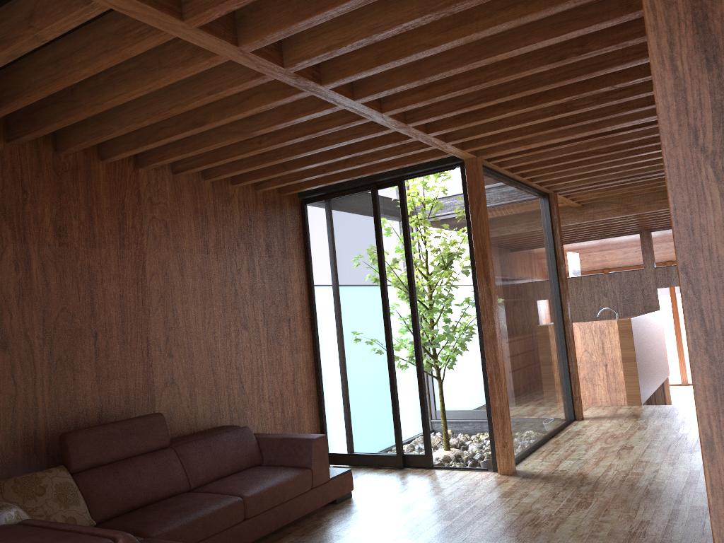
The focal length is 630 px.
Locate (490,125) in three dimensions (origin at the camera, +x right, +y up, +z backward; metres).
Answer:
(0.75, 0.95, -3.98)

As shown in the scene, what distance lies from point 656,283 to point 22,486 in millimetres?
8325

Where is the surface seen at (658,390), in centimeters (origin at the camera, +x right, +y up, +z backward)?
(365, -147, -798)

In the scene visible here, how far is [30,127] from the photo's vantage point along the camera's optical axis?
3.21 m

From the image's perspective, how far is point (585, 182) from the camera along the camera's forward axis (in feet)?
19.8

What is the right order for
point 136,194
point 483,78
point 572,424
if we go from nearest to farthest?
point 483,78 → point 136,194 → point 572,424

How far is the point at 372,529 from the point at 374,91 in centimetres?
239

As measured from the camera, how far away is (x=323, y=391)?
17.5ft

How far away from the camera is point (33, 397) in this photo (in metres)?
3.28

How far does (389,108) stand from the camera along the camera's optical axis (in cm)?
340

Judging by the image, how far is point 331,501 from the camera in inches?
163

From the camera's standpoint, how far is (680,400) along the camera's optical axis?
9302mm

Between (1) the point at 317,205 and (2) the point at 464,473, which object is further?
(1) the point at 317,205

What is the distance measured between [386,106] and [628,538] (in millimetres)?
2521

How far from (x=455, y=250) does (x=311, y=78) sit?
143 inches

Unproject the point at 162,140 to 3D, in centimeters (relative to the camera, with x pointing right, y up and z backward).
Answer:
(-117, 76, -352)

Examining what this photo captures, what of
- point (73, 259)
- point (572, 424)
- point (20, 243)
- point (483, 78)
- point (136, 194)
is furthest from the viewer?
point (572, 424)

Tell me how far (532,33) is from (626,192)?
15.1 ft

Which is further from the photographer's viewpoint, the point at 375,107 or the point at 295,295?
the point at 295,295

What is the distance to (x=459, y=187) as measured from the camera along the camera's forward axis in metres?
6.95

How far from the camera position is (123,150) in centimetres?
369

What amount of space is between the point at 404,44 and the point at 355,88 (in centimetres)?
52

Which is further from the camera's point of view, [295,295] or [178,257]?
[295,295]
